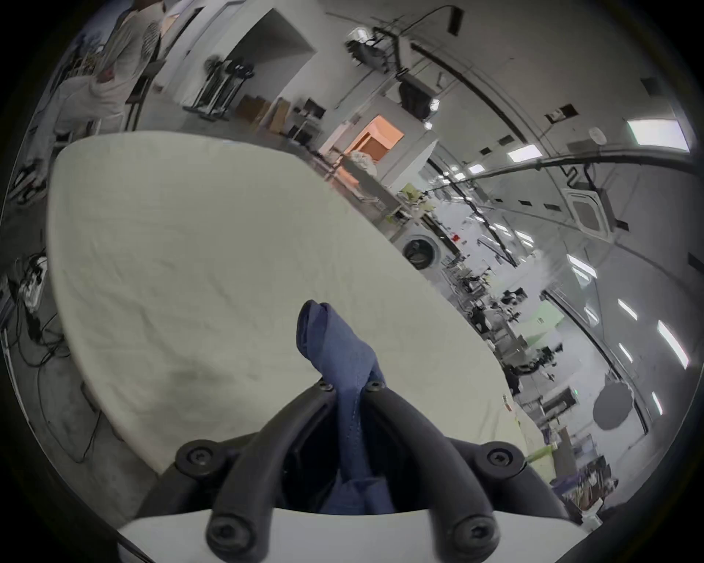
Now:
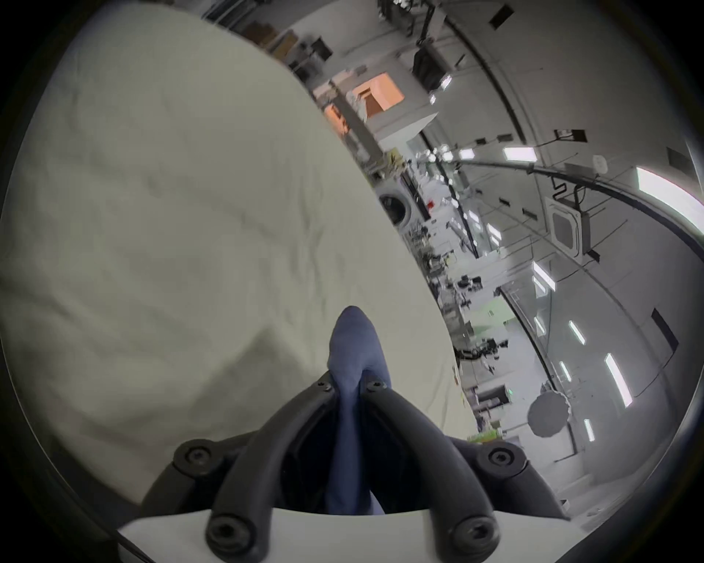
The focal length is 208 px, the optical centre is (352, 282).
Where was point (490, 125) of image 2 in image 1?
[488, 134]
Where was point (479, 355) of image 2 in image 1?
[536, 366]
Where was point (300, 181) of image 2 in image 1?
[340, 303]
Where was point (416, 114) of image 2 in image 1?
[419, 145]
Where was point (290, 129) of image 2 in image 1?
[317, 243]
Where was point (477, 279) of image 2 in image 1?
[520, 291]
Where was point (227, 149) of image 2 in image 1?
[284, 311]
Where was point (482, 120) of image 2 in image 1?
[479, 131]
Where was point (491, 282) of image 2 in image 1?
[534, 288]
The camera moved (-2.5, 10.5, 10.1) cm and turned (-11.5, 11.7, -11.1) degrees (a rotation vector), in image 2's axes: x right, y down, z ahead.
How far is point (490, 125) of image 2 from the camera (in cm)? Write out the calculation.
Same point in image 1: (488, 134)
Lens distortion: too large to triangulate
Estimated depth ≈ 511.9 cm
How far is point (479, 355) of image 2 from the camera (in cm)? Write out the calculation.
Same point in image 1: (536, 366)
Lens distortion: too large to triangulate
Estimated depth ≈ 391.4 cm
